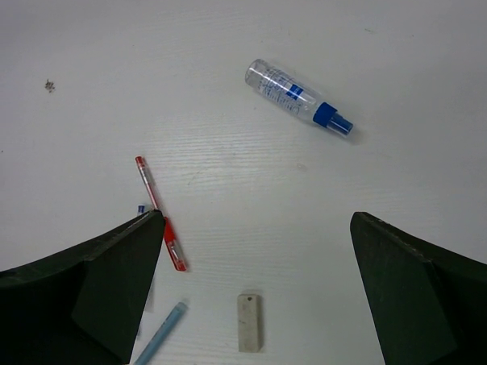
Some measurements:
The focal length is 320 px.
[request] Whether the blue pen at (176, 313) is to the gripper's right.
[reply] No
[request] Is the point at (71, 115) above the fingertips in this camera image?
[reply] Yes.
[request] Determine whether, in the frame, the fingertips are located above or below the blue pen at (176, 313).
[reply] Above.
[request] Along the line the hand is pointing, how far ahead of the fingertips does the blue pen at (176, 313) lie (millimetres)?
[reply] 27 mm.
